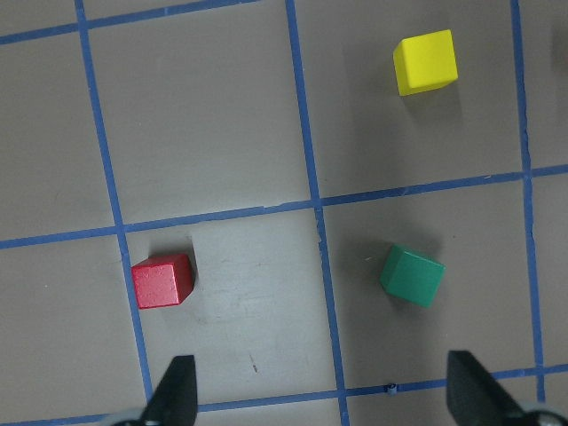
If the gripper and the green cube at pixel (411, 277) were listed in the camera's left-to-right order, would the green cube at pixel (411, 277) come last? Yes
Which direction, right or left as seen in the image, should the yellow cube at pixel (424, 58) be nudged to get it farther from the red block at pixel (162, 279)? Right
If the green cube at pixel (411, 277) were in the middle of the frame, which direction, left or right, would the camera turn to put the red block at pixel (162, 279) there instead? Left
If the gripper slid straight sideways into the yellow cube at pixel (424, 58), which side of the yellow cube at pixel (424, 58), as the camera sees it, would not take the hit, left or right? Right
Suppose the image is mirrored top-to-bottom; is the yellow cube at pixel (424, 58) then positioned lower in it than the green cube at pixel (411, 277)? Yes
